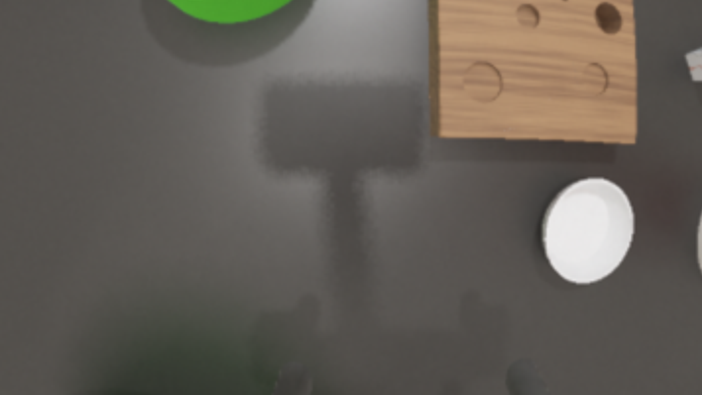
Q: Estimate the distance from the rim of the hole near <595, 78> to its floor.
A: 0.3 centimetres
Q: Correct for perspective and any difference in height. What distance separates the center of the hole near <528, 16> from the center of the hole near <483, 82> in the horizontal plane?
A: 4.3 centimetres
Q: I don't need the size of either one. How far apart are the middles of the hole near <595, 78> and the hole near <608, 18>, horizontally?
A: 3.6 centimetres
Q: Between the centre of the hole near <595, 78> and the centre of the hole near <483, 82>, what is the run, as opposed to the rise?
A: 6.4 centimetres
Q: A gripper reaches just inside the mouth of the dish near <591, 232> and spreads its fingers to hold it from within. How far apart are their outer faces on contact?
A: 5.6 centimetres
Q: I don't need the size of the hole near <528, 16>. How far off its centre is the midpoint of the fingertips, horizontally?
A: 15.7 centimetres
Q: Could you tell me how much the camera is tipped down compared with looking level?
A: 81°
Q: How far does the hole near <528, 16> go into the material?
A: 0.5 centimetres
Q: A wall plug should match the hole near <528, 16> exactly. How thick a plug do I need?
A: 1.3 centimetres
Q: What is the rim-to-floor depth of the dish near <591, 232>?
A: 1.6 centimetres
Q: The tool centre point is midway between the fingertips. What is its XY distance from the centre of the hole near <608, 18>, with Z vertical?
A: 18.9 centimetres
